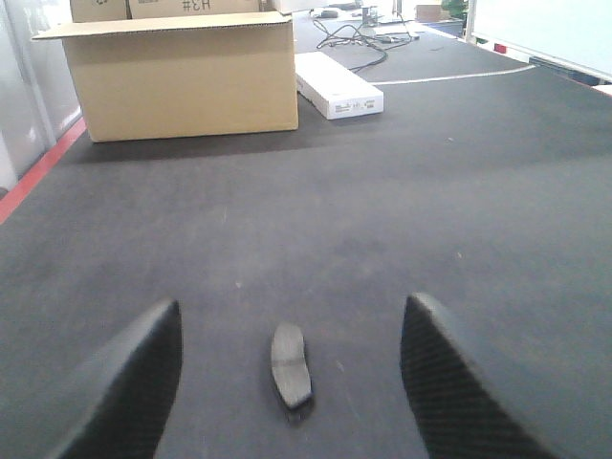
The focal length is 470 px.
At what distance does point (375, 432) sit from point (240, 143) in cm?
70.9

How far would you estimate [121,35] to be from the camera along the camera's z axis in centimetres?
93.1

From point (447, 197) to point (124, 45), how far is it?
2.237 feet

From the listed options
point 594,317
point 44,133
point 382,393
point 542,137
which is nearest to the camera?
point 382,393

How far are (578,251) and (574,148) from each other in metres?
0.365

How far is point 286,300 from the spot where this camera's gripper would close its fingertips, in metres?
0.422

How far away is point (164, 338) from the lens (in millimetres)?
103

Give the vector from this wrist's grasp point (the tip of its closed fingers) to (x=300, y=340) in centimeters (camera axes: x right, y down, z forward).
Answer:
(0.5, 9.8, 34.0)

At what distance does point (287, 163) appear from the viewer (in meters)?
0.888

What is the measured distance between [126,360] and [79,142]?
1.079m

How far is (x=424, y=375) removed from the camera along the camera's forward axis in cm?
10.5

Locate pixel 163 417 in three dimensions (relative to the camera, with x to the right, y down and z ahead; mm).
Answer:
(-30, 46, 106)

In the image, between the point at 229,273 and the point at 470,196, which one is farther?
the point at 470,196

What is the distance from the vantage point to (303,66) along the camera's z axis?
1374 mm

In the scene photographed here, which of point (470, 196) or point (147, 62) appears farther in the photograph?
point (147, 62)

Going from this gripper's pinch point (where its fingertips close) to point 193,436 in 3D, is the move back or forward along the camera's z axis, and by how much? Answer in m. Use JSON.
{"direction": "forward", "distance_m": 0.271}

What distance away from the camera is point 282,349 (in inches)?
17.75

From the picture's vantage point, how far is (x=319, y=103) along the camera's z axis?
3.781 feet

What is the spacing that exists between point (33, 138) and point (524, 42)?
1.455 meters

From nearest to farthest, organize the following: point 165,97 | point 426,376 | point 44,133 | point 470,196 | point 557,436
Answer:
point 557,436, point 426,376, point 470,196, point 165,97, point 44,133

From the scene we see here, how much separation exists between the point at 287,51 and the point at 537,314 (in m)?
0.694

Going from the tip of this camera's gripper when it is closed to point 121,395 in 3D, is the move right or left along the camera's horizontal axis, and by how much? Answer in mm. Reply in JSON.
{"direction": "left", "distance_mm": 29}

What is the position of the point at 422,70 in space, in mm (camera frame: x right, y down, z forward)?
(393, -431, 1475)

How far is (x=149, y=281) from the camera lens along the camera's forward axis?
1.911 ft

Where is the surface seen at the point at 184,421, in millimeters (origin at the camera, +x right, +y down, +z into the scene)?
(-95, 181, 405)

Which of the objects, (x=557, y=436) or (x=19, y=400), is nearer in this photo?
(x=557, y=436)

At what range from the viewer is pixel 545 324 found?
48.0cm
